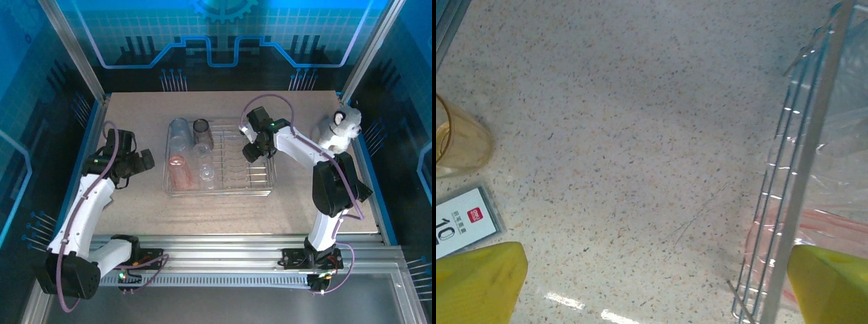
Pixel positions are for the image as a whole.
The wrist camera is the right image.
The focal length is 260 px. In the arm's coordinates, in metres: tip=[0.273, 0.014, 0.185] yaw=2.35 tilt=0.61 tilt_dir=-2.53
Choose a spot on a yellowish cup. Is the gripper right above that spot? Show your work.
Yellowish cup: pixel (456, 143)
Where the gripper would land: (636, 217)
Offset right in the picture: about -0.135 m
Offset up in the picture: about 0.059 m
Picture right, in the arm's axes = (cos(yaw), sin(yaw)) = (cos(2.35), sin(2.35)) = (-0.703, 0.711)
Picture up, in the arm's axes = (-sin(yaw), cos(yaw)) = (-0.711, -0.703)
Move = offset right * picture right + offset up * picture up = -0.135 * (-0.703, 0.711) + 0.059 * (-0.711, -0.703) = (0.053, -0.137) m
New position = tip + move = (0.273, 0.014) + (0.053, -0.137) = (0.326, -0.123) m
Distance to move = sqrt(0.053^2 + (-0.137)^2) = 0.147 m
Lined up (within 0.02 m)? 0.147 >= 0.02, so no
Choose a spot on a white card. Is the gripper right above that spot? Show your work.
White card: pixel (463, 221)
Where the gripper would land: (636, 217)
Offset right in the picture: about -0.163 m
Offset up in the picture: about -0.004 m
Picture right, in the arm's axes = (cos(yaw), sin(yaw)) = (cos(2.35), sin(2.35)) = (-0.703, 0.711)
Picture up, in the arm's axes = (-sin(yaw), cos(yaw)) = (-0.711, -0.703)
Move = offset right * picture right + offset up * picture up = -0.163 * (-0.703, 0.711) + (-0.004) * (-0.711, -0.703) = (0.117, -0.113) m
New position = tip + move = (0.273, 0.014) + (0.117, -0.113) = (0.390, -0.099) m
Distance to move = sqrt(0.117^2 + (-0.113)^2) = 0.163 m
Lined up (within 0.02 m)? 0.163 >= 0.02, so no
